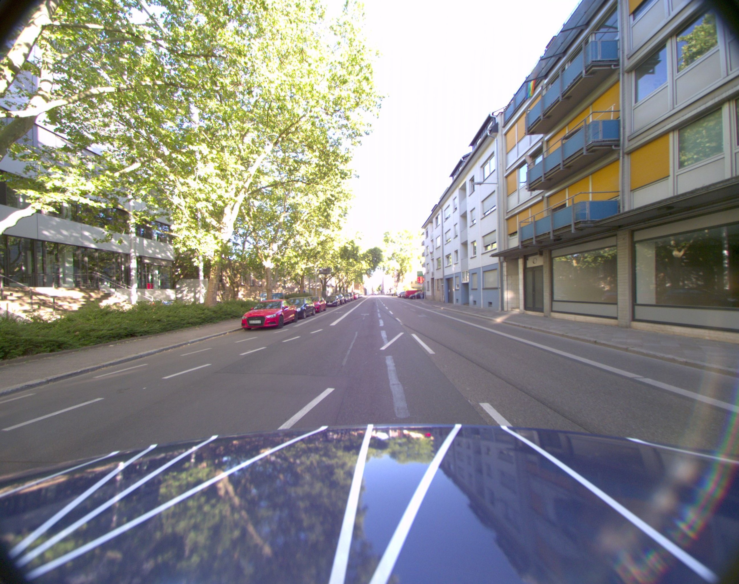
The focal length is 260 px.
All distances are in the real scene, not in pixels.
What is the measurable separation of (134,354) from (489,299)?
65.9 ft

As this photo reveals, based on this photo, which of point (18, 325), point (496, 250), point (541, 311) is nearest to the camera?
point (18, 325)

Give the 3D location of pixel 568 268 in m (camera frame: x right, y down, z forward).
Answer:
(9.68, -1.29, 12.76)

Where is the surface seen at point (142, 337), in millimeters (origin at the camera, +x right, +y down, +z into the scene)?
(-8613, 1588, 9766)

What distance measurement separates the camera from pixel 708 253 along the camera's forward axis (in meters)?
12.7

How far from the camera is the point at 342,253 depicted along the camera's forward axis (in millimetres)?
33308

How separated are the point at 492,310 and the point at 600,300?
6.88 metres

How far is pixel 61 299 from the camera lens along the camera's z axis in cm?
1366

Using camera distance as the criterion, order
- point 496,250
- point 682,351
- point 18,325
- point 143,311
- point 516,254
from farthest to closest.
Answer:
point 496,250 > point 516,254 > point 143,311 > point 18,325 > point 682,351

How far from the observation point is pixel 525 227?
40.5ft

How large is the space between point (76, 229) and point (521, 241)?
29.4m

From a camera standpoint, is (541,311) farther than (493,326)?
Yes

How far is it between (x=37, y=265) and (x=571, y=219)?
2980 cm

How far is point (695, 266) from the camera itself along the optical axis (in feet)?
41.6

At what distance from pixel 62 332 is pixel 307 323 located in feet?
30.9

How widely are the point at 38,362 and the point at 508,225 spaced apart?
2111cm

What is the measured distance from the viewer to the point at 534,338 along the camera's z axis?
9077 millimetres

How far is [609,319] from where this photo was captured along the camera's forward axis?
9.70 meters

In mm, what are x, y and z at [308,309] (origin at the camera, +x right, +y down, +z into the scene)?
(-4294, 1038, 17945)

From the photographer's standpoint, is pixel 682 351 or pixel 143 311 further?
pixel 143 311

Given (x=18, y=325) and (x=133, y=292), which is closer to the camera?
(x=18, y=325)

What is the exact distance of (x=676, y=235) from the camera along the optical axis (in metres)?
7.52

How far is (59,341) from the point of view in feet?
24.7
